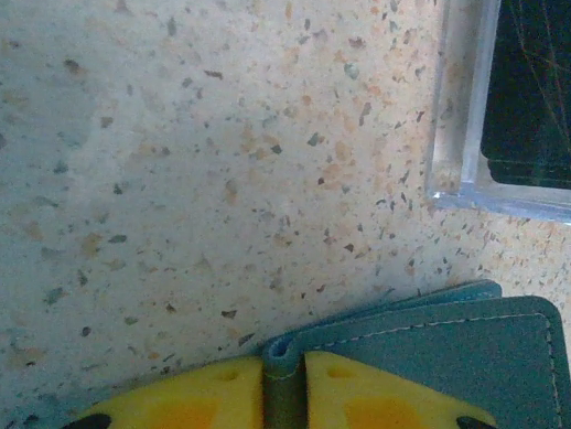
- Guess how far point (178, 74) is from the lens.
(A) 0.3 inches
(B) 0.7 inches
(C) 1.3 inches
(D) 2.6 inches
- D
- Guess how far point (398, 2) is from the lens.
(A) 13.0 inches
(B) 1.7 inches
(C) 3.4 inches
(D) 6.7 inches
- C
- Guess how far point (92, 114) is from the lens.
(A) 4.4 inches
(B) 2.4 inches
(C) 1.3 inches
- B
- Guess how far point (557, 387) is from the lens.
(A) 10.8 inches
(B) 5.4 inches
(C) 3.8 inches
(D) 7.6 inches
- C
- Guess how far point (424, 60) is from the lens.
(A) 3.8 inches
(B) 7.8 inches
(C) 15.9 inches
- A
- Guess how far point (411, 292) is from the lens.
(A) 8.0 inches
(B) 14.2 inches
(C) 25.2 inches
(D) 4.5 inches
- D
